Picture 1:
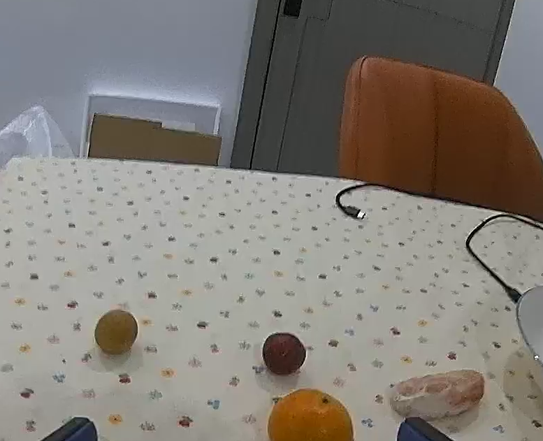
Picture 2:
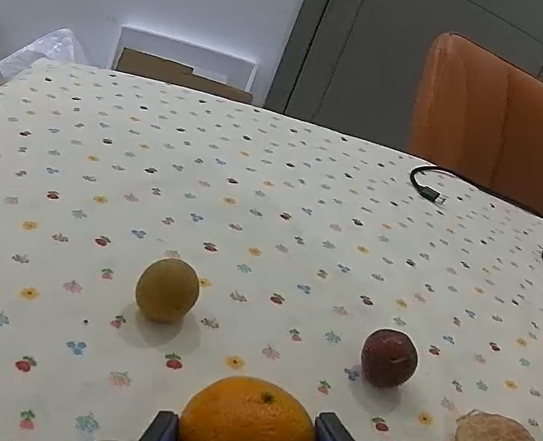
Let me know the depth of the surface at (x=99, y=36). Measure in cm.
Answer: About 159.7 centimeters.
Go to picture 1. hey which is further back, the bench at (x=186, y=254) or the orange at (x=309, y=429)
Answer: The bench.
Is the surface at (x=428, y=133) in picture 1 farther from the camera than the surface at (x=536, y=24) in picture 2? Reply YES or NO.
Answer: NO.
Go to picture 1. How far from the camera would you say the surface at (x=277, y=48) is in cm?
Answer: About 170.3 centimeters.
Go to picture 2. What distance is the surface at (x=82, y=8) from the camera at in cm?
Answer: About 154.6 centimeters.
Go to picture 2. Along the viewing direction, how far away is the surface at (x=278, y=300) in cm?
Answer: About 25.1 centimeters.
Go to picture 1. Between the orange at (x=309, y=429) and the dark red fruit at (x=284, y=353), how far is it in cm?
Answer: About 7.4 centimeters.
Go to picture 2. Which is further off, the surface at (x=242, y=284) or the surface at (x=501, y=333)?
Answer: The surface at (x=501, y=333).
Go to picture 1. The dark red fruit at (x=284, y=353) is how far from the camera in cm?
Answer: About 29.9 centimeters.
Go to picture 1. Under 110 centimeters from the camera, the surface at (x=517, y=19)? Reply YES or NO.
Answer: NO.
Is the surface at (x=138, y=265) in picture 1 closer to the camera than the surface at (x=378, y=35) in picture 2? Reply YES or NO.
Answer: YES.
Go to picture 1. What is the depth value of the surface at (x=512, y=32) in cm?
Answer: About 167.6 centimeters.
